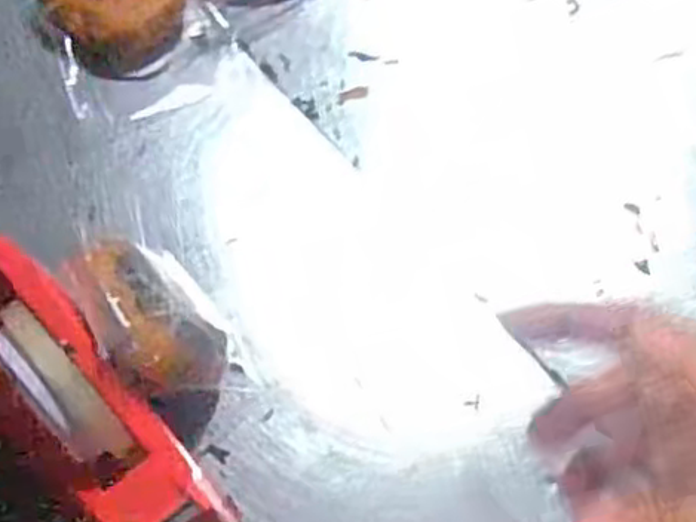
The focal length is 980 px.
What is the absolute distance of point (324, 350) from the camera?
56.6 cm

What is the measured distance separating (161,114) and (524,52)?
24.2cm

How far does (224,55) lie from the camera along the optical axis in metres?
0.64

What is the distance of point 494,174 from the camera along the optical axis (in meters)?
0.62

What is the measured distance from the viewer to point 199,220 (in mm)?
594

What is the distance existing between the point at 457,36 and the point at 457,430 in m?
0.28

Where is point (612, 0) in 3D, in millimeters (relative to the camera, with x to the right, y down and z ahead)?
(172, -170, 685)

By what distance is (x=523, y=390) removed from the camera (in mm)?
554

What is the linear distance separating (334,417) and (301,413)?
18 mm

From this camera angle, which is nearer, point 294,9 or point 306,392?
point 306,392

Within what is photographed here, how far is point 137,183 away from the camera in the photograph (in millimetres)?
595

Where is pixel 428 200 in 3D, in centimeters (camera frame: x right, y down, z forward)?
(4.8, -3.6, 61.3)

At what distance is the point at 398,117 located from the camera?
25.33 inches

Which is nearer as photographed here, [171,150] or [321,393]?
[321,393]

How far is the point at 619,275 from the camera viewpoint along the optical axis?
0.60 meters

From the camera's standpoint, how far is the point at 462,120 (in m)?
0.65

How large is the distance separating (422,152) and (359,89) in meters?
0.06

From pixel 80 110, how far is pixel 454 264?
244mm

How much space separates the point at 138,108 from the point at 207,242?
9.9 cm

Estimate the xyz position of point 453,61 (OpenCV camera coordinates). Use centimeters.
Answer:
(6.8, -13.0, 66.9)
